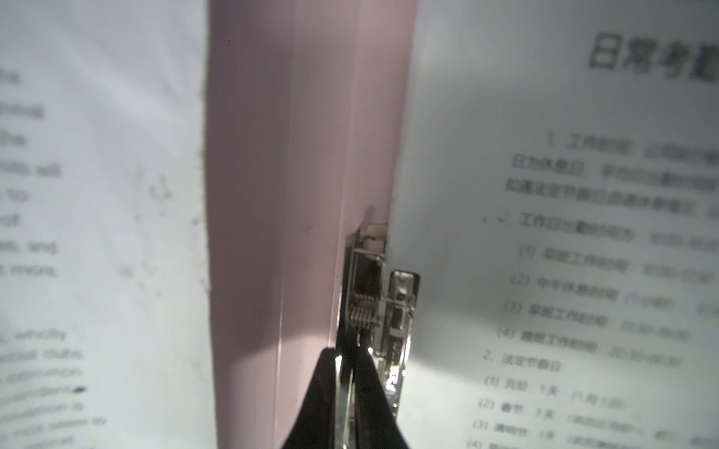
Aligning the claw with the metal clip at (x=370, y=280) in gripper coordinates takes 1.0cm right and 2.7cm up.
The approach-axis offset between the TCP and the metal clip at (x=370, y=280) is 1.2cm.
